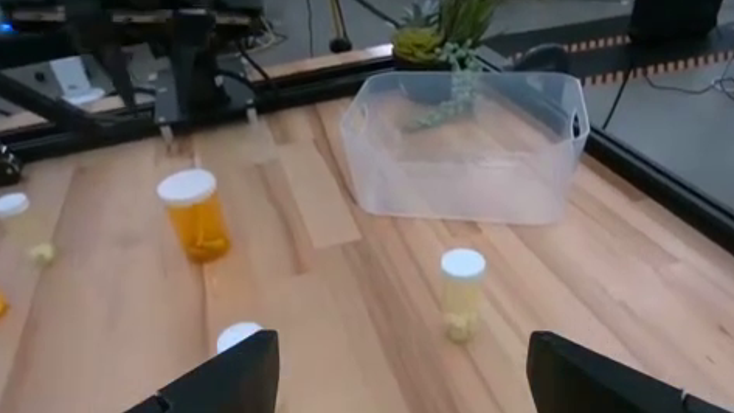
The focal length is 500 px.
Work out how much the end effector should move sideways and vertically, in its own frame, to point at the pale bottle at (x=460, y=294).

right by 4.8 centimetres and down by 6.9 centimetres

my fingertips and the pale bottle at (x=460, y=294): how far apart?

20.1 centimetres

